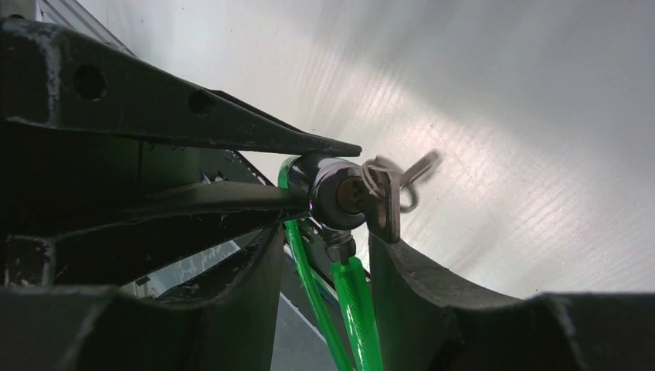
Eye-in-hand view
Work out how far point 70,79 is from point 240,315. Give it in cm. No need to be exact.
Around 6 centimetres
Between point 337,282 and point 548,196, which is at greater depth?
Point 548,196
Point 337,282 is how far from point 137,124? Give it in cm. No need to be exact.
Around 9 centimetres
